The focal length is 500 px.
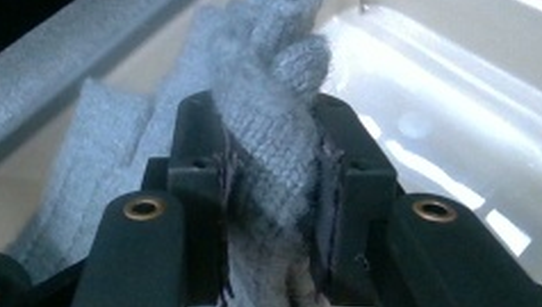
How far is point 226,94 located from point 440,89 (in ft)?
0.617

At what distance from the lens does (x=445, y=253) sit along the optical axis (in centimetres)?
6.6

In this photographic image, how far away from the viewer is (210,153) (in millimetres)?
81

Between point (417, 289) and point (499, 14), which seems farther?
point (499, 14)

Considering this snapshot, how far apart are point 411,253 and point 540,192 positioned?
0.619 ft

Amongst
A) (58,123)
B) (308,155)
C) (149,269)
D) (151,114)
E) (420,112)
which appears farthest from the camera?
(420,112)

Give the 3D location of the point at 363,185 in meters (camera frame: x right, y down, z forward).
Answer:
(0.014, 0.005, 0.078)

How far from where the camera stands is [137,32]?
219 millimetres

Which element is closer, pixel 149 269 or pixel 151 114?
pixel 149 269

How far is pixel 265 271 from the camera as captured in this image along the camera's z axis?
0.090 meters

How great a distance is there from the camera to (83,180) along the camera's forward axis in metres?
0.136

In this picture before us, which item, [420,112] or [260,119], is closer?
[260,119]

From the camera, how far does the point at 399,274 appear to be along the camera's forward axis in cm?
7.0

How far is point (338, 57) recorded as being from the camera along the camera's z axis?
285mm

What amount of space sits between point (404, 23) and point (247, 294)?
0.231m

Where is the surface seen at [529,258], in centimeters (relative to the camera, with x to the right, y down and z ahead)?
(10.5, 4.2, 22.0)

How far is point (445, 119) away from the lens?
25.5 centimetres

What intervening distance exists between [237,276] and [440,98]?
0.198 m

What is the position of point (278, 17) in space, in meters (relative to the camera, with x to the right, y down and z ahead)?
(0.002, -0.034, 0.121)

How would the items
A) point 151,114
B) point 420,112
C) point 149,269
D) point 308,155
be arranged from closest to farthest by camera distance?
point 149,269 → point 308,155 → point 151,114 → point 420,112

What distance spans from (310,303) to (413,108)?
186 mm

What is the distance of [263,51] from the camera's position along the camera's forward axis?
0.380 feet
